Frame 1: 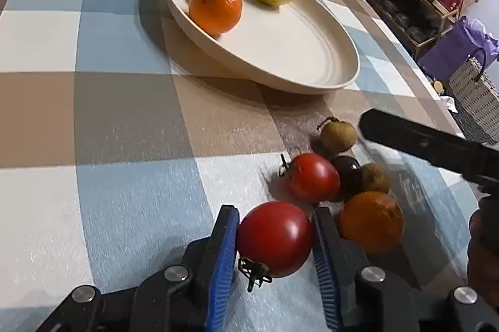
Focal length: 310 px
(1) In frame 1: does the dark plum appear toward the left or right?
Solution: right
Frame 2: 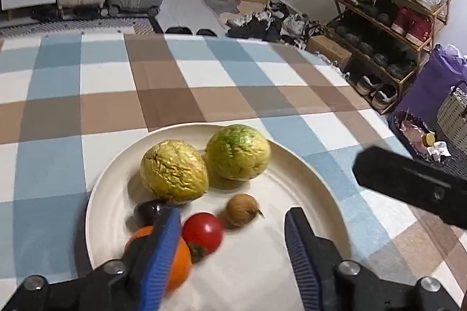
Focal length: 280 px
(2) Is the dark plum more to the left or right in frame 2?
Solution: left
